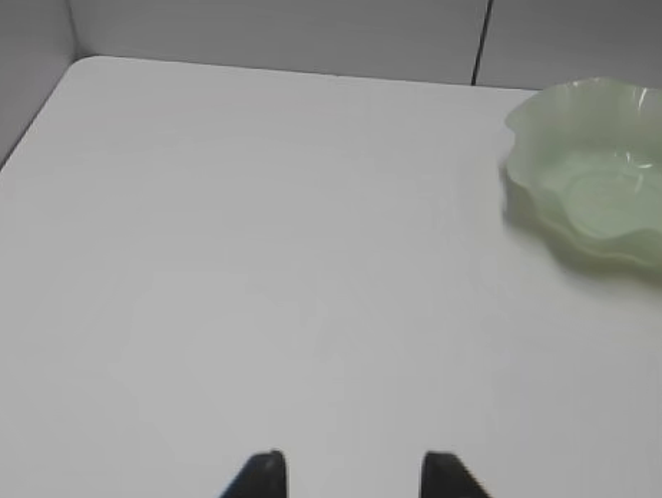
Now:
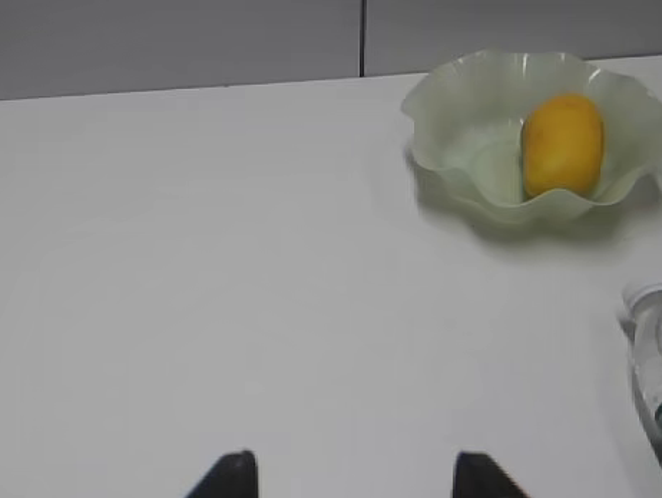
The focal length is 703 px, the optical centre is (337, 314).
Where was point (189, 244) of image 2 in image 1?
[275, 223]
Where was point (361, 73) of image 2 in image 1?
[473, 82]
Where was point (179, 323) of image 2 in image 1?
[252, 297]
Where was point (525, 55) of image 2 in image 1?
[644, 89]
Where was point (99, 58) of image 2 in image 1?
[220, 29]
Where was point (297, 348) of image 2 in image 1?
[360, 341]
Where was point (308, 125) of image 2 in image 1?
[410, 125]
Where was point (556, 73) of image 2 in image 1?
out of view
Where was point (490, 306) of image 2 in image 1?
[561, 335]
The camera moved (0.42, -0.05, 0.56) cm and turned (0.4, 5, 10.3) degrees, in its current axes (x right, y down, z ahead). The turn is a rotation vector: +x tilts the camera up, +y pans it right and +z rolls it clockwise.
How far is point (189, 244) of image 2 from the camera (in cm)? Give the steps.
Same point in image 1: (275, 223)
Lens distortion: small
Without the rotation = (275, 223) rotated by (-0.4, -5, -10.3) degrees = (198, 245)
Disparity in x = 198 − 189 = 9 px, too small to triangulate
Estimated depth ≈ 52.7 cm
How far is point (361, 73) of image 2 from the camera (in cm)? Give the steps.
Same point in image 1: (473, 82)
Lens distortion: small
Without the rotation = (473, 82) rotated by (-0.4, -5, -10.3) degrees = (368, 75)
Disparity in x = 368 − 361 = 7 px, too small to triangulate
Estimated depth ≈ 69.8 cm
